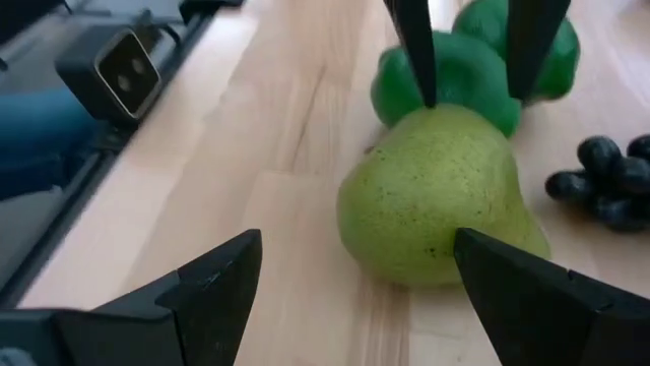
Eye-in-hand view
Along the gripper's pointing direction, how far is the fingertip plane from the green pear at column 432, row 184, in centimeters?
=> 1.6
